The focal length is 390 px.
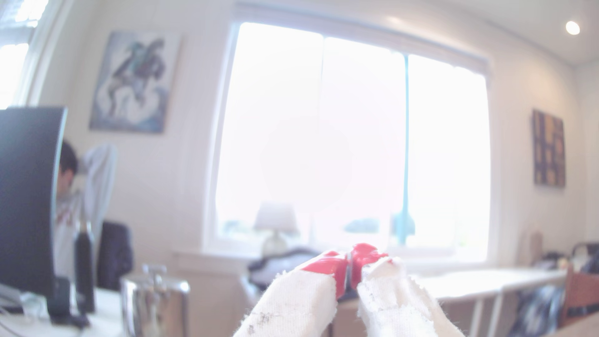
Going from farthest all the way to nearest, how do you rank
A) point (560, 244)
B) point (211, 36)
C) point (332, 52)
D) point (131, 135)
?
point (560, 244) → point (332, 52) → point (211, 36) → point (131, 135)

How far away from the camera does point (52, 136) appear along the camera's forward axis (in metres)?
0.654

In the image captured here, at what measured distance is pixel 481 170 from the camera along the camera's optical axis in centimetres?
229.0

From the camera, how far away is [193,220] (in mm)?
1771

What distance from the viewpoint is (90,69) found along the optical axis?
1663 mm

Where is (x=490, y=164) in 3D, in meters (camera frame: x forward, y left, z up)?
(2.268, -1.140, 0.077)

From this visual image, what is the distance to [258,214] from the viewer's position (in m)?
1.837

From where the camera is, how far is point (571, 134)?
2.562 meters

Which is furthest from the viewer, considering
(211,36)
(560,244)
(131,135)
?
(560,244)

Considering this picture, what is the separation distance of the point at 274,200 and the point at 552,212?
2.096 metres

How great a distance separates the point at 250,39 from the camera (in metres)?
1.986

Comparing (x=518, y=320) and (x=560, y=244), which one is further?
(x=560, y=244)

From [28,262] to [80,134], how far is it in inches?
48.68

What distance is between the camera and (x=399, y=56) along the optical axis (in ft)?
7.282

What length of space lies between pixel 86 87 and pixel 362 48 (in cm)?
159.8

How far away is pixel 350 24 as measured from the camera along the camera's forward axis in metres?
2.128

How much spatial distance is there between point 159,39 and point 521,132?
2.422 meters

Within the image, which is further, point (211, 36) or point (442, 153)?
point (442, 153)

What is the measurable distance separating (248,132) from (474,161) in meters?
1.400

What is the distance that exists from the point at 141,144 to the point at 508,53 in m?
2.562

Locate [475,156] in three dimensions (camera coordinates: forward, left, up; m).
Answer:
(2.288, -1.035, 0.126)

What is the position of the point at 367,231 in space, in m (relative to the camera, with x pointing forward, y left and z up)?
(2.043, -0.282, -0.299)
